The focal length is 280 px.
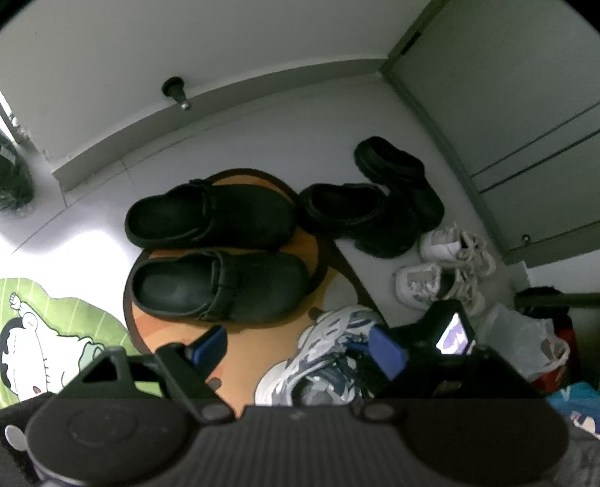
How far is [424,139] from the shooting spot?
0.69 metres

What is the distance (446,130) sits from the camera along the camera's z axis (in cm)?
65.7

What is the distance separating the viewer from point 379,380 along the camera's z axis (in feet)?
0.94

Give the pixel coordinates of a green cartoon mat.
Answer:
(56, 333)

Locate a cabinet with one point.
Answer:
[525, 112]

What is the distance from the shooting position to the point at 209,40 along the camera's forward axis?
327mm

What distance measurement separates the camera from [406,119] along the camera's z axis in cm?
68.6

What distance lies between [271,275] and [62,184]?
16.71 inches

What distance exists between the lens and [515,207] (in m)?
0.59

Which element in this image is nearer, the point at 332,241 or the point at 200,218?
the point at 200,218

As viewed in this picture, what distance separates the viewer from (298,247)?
1.654 ft

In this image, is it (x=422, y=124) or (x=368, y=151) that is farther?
(x=422, y=124)

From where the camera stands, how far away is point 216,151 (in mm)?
496

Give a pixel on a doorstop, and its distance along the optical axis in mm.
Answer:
(176, 90), 371 mm

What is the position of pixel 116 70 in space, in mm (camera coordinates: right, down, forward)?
(-257, -282, 270)

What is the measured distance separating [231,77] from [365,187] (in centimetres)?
33.6

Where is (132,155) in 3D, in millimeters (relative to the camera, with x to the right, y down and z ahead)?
(-309, -210, 442)

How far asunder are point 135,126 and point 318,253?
41.1cm

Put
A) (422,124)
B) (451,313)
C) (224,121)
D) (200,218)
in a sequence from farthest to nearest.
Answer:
(422,124) > (224,121) > (200,218) > (451,313)

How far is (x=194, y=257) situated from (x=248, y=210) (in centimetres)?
10.9
